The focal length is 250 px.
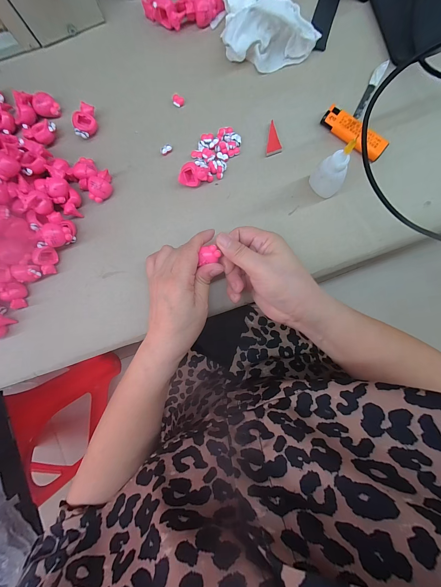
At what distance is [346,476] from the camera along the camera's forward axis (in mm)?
158

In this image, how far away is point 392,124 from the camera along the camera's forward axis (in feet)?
0.989

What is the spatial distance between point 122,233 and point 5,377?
223 mm

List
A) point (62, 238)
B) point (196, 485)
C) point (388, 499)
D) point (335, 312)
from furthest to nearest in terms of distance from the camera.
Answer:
point (62, 238), point (335, 312), point (196, 485), point (388, 499)

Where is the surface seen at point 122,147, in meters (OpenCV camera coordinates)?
(-0.121, -0.181, 0.308)

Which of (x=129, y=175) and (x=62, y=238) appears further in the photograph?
(x=129, y=175)

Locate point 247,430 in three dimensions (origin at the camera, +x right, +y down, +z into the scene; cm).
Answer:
(2.4, 11.9, 21.5)

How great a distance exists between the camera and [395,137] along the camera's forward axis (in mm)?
299

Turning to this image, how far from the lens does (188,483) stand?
195 millimetres

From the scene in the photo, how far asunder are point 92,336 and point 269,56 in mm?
400

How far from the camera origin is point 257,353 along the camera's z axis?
1.241 feet

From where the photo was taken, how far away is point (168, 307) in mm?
237

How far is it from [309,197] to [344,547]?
0.997ft

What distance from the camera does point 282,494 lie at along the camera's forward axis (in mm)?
170

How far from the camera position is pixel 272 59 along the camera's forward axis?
30.2 centimetres

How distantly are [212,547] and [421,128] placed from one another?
0.446 meters

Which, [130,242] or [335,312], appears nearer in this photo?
[335,312]

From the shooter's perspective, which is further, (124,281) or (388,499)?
(124,281)

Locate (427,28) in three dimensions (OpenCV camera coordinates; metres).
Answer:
(0.231, -0.297, 0.279)

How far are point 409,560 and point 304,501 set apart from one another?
55 millimetres

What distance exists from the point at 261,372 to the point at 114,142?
35.5 centimetres

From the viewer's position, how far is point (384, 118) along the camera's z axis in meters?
0.303

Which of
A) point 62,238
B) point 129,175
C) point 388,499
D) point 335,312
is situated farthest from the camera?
point 129,175
